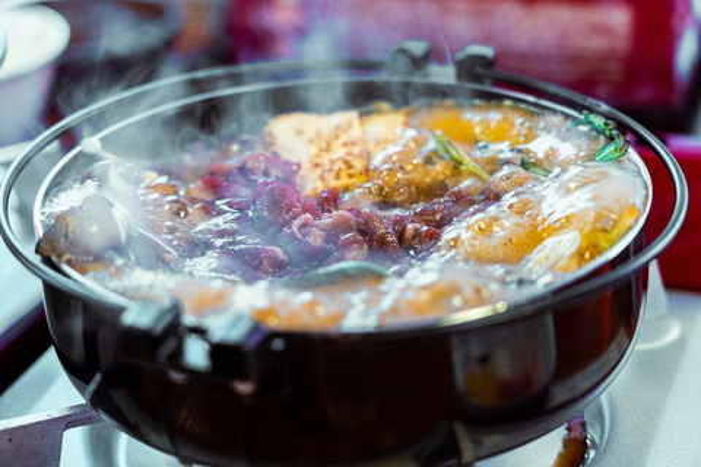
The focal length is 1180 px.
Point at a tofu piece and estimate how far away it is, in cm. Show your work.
Position in the image: (333, 146)
Edges: (278, 152), (399, 136)
Span in pixels = sqrt((399 - 278)^2 + (152 - 136)^2) = 122 px
Real span: about 5.5 cm
Distance from the camera = focal length * real span / span in pixels = 1180 * 5.5 / 122 = 53.2 cm
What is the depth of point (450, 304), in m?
0.382
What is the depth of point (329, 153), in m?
0.525
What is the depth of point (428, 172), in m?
0.497
